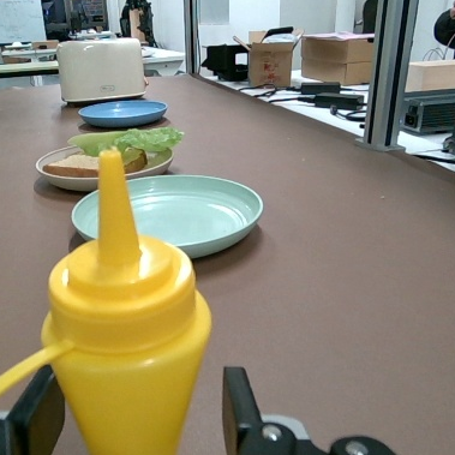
**Question:** What offset, measured in the gripper's frame, separates the fingertips from the mint green plate at <201, 215>? No need to be exact. Tell me briefly.
**Answer:** 42 millimeters to the right, 25 millimeters up and 350 millimeters forward.

**Question:** How far does the yellow bottle at <129, 307> lie from the point of view of this shot? No need to be exact. Tell me briefly.
**Answer:** I'd estimate 104 millimeters.

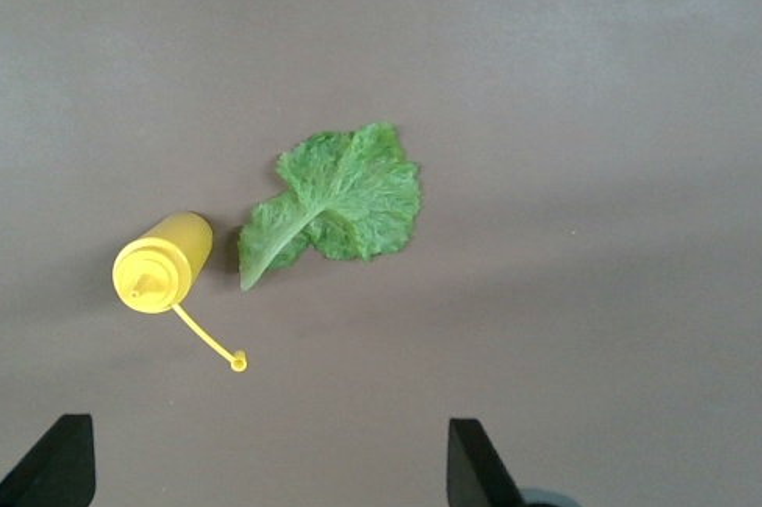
**Question:** What offset, measured in the gripper's frame, separates the fingertips from the leaf at <348, 203>? No need to be exact. Tell me briefly.
**Answer:** 40 millimeters to the right, 29 millimeters up and 331 millimeters forward.

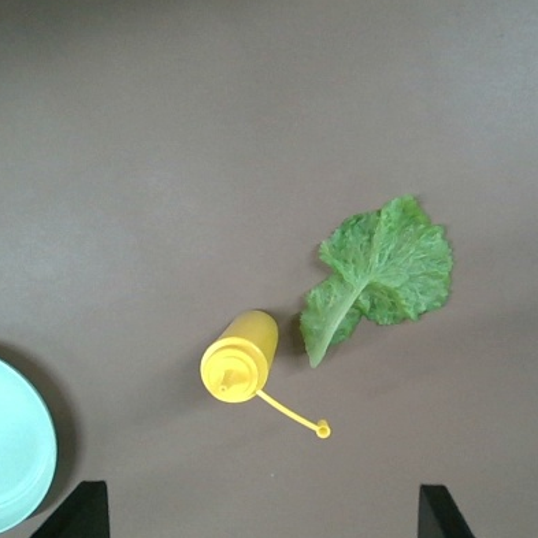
**Question:** What offset, measured in the gripper's frame, separates the fingertips from the leaf at <386, 255>? No need to be exact. Tell me briefly.
**Answer:** 89 millimeters to the right, 67 millimeters up and 324 millimeters forward.

